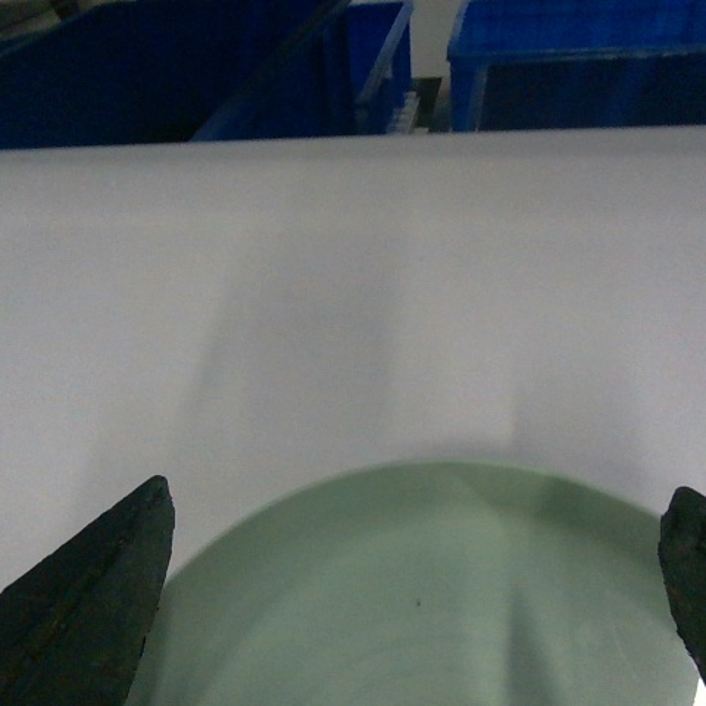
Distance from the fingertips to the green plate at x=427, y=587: 7.1cm.
